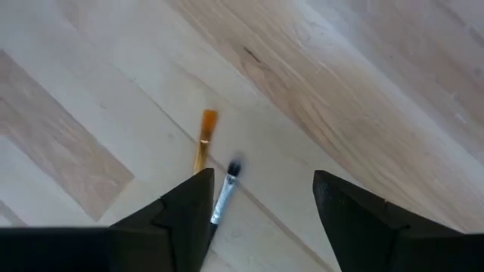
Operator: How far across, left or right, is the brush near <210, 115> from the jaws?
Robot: 2.8 cm to the left or so.
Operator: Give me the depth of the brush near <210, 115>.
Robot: That's 13.3 cm.
